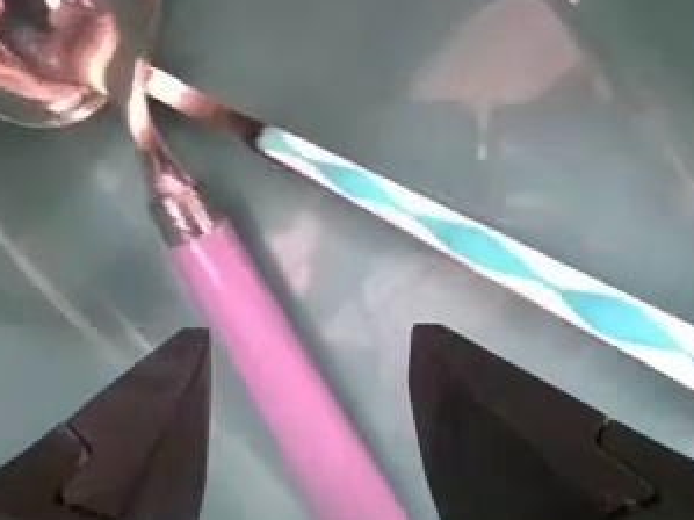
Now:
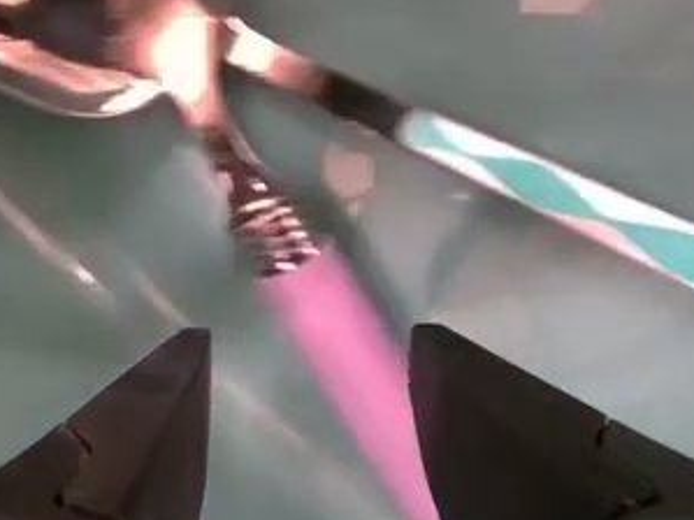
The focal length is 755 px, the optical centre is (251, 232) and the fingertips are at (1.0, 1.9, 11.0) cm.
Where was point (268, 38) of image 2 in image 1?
[175, 77]
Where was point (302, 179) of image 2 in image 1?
[199, 177]
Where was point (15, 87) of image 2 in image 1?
out of view
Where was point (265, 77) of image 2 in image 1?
[172, 106]
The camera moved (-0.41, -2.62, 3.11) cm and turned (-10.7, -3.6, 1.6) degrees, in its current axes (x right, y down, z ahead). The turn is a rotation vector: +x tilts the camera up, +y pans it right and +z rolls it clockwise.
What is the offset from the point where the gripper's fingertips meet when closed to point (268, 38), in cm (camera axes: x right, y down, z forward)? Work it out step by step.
In image 1: (175, 77)
Lens distortion: small
Without the rotation = (175, 77) rotated by (10.7, 3.6, -1.6) degrees = (213, -75)
Disparity in y = -75 - 38 = -113 px
Pixels from centre = -75 - 232 = -307 px
Depth = (focal length · move down - pixels from centre · move ahead) / disparity = (755 · (-2.62) - (-307) · 3.11) / (-113) = (-1978.1 - (-954.77)) / (-113) = -1023.33 / (-113) = 9.1 cm
Right of the camera = (x - centre x) · depth / focal length = (268 - 251) · 9.1 / 755 = 0.2 cm
Down from the camera = (y - centre y) · depth / focal length = (38 - 232) · 9.1 / 755 = -2.3 cm
Offset = (right, down, depth) - fingertips = (0.2, -2.3, 9.1) - (1.0, 1.9, 11.0) = (-0.8, -4.2, -1.9) cm
Would closing now pinch that exact spot? no
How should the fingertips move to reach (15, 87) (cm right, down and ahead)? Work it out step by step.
In image 1: out of view, so can't triangulate
Depth by eye ≈ 10.5 cm
Right of the camera = (x - centre x) · depth / focal length = (15 - 251) · 10.5 / 755 = -3.3 cm
Down from the camera = (y - centre y) · depth / focal length = (87 - 232) · 10.5 / 755 = -2.0 cm
Offset = (right, down, depth) - fingertips = (-3.3, -2.0, 10.5) - (1.0, 1.9, 11.0) = (-4.3, -3.9, -0.5) cm
Would closing now pinch that exact spot? no
